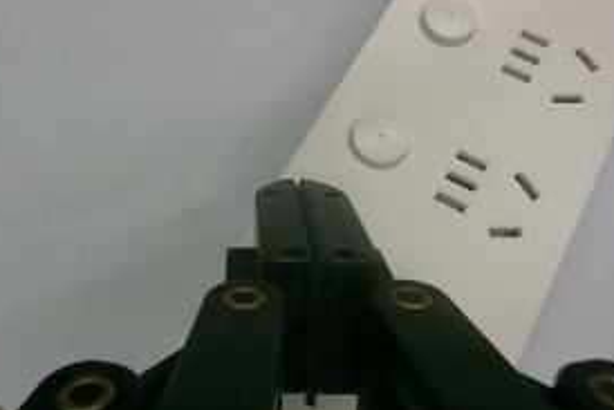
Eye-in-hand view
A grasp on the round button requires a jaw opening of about 1.5 cm.
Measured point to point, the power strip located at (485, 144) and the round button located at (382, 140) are 2.7 cm apart.
